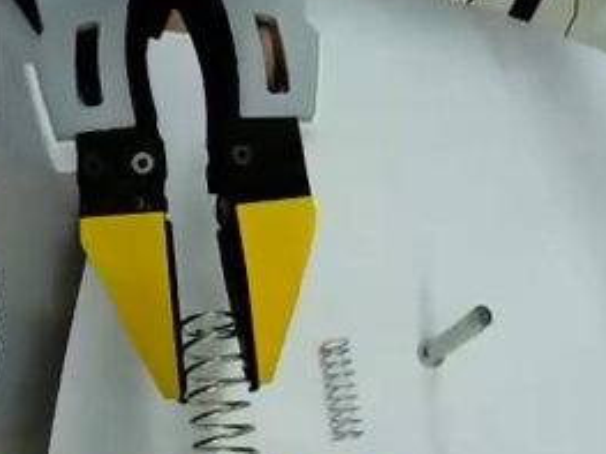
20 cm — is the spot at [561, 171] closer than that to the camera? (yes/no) no
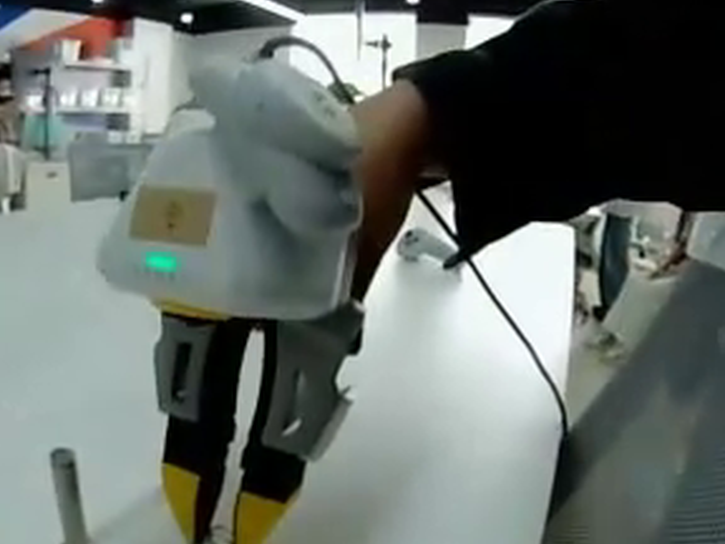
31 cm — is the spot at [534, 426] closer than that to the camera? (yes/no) no
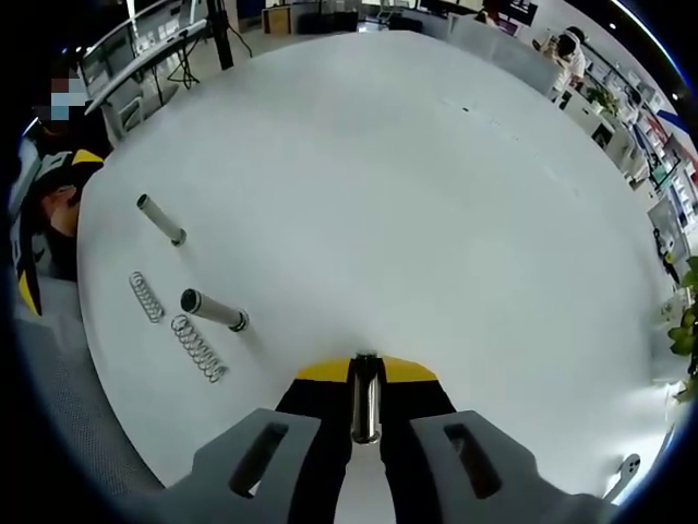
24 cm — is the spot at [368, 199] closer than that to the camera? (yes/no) yes
